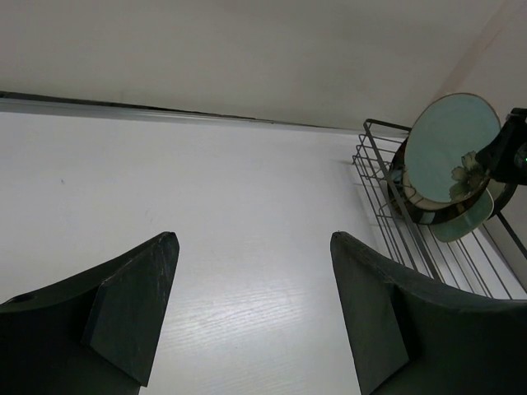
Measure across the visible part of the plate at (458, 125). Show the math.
Actual size: about 19.1 cm
Edges: (438, 201), (463, 93)
Size in the image = sqrt((463 - 438)^2 + (201 - 93)^2) = 111 px
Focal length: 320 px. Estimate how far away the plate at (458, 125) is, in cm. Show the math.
Distance = focal length * actual size / size in the image = 320 * 19.1 / 111 = 55.1 cm
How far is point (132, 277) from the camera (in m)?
0.101
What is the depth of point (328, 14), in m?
0.619
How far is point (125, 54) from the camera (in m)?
0.562
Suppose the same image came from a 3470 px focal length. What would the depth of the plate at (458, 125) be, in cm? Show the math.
Distance = focal length * actual size / size in the image = 3470 * 19.1 / 111 = 597.1 cm
